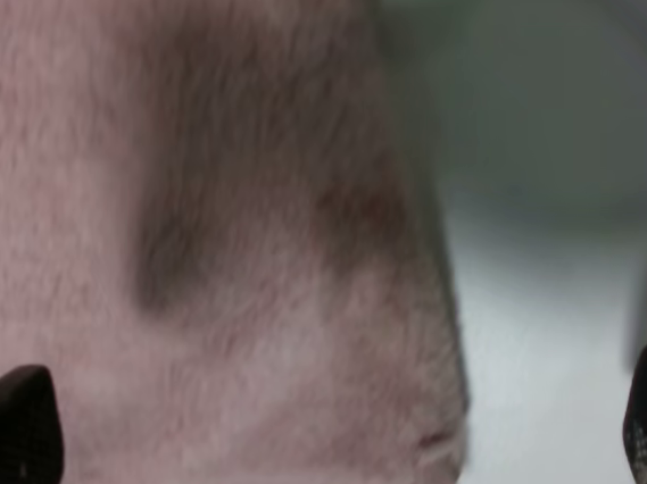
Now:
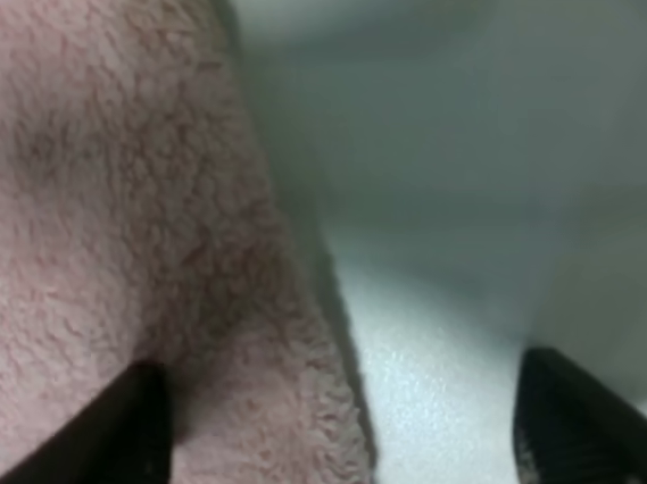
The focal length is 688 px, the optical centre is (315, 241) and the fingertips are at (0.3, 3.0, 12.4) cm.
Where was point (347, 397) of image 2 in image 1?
[448, 340]
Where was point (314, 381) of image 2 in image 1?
[421, 321]
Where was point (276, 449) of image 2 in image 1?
[383, 383]
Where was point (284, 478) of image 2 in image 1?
[389, 410]
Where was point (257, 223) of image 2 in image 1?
[384, 171]
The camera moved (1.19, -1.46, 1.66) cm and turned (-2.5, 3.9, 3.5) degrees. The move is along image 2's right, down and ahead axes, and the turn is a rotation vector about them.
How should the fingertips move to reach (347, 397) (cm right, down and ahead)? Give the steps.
In image 1: (448, 340)
Lens distortion: small
With the camera's turn undone = (448, 340) rotated by (2.5, -3.9, -3.5) degrees = (404, 302)
Shift in y = 302 - 397 = -95 px
Pixels from centre = 302 - 241 = 61 px
Depth = (focal length × move down - pixels from centre × move ahead) / shift = (688 × (-1.46) - 61 × 1.66) / (-95) = (-1004.48 - 101.26) / (-95) = -1105.74 / (-95) = 11.6 cm
Right of the camera = (x - centre x) × depth / focal length = (347 - 315) × 11.6 / 688 = 0.5 cm
Down from the camera = (y - centre y) × depth / focal length = (397 - 241) × 11.6 / 688 = 2.6 cm
Offset = (right, down, depth) - fingertips = (0.5, 2.6, 11.6) - (0.3, 3.0, 12.4) = (0.2, -0.4, -0.8) cm
Is that point where the fingertips would close? yes
